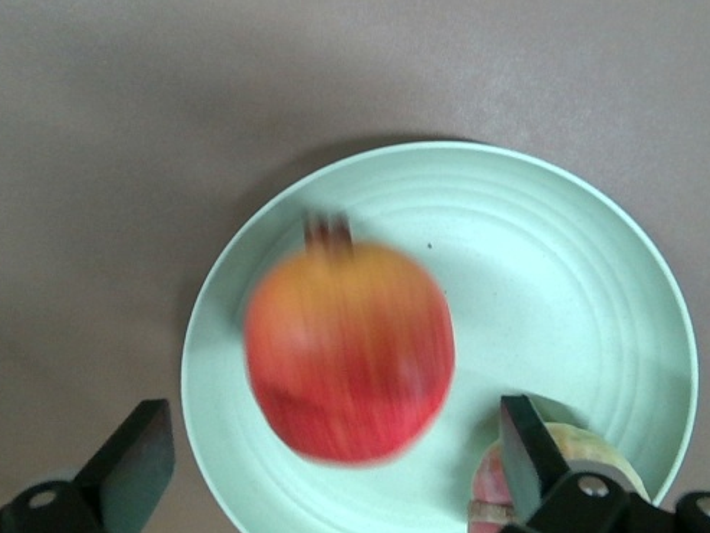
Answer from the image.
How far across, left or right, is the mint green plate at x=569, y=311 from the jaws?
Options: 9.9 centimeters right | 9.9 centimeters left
9.9 centimeters right
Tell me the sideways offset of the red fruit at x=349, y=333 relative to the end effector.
0.3 centimeters right
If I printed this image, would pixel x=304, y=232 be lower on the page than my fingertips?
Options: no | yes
no
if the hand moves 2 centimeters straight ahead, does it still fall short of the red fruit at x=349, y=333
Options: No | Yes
No
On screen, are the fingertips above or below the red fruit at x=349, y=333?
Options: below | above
below
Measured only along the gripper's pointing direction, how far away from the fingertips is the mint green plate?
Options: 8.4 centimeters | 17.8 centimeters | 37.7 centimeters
8.4 centimeters
